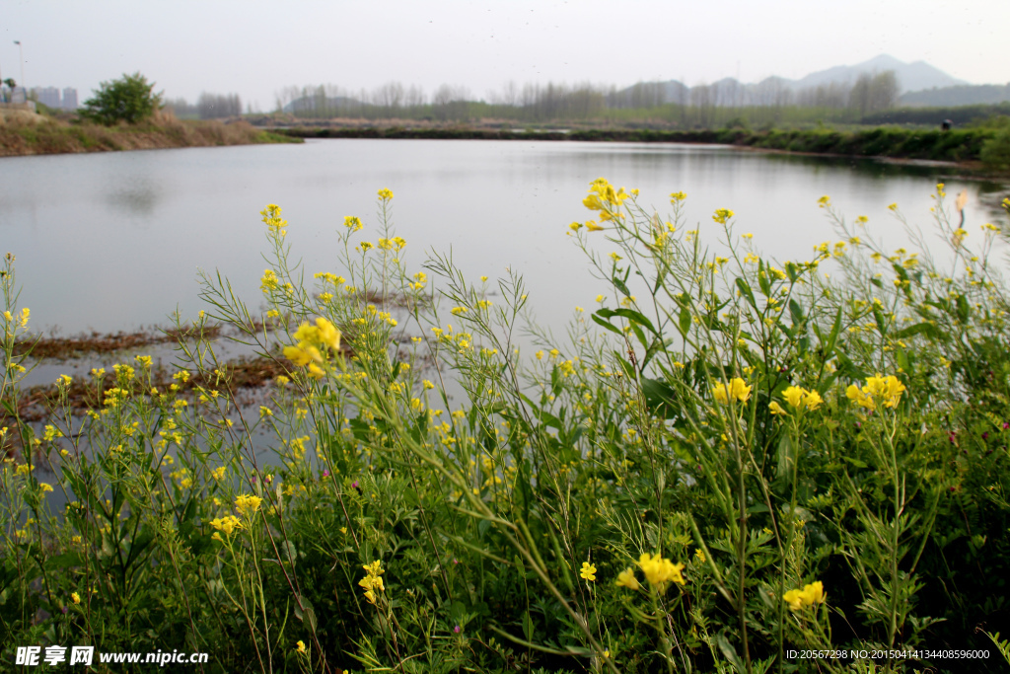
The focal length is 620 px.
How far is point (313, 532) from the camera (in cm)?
55.1
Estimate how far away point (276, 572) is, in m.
0.560
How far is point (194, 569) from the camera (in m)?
0.553
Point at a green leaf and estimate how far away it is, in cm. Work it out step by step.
Position in the image: (629, 317)
Edge pixels: (598, 310), (659, 334)
Size in the image = sqrt((659 - 598)**2 + (334 - 310)**2) = 66 px
Real size ~ 5.8 cm
Depth = focal length * real size / size in the image = 620 * 5.8 / 66 = 54.5 cm
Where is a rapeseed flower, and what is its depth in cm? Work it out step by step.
Position in the image: (877, 392)
Edge pixels: (845, 396), (903, 388)
Size in the image = sqrt((903 - 845)**2 + (396 - 388)**2) = 59 px
Real size ~ 4.2 cm
Depth = focal length * real size / size in the image = 620 * 4.2 / 59 = 44.1 cm
